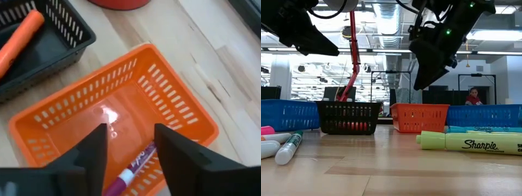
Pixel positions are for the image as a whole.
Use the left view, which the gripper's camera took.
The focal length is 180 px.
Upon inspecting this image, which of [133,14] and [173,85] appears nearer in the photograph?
[173,85]

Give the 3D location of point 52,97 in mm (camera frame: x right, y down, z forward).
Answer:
(-65, -1, 142)

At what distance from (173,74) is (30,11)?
7.61 inches

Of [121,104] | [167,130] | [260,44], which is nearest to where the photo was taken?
[167,130]

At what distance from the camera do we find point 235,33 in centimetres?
30.8

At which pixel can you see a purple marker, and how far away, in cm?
(131, 169), 16.9 cm

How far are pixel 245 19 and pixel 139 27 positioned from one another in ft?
0.64

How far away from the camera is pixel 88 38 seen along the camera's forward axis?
6.97 inches

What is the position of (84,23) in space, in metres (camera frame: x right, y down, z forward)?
(-0.047, -0.075, 0.175)

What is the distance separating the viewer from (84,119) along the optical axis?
0.650 feet

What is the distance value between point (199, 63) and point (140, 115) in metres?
0.12

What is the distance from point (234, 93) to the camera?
26.7 centimetres

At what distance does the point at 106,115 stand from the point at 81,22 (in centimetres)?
10.4

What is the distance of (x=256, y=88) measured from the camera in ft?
0.92

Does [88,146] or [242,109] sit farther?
[242,109]

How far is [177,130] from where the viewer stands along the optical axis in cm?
21.4

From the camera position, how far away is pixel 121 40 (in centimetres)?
24.6

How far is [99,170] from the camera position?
7.7 cm
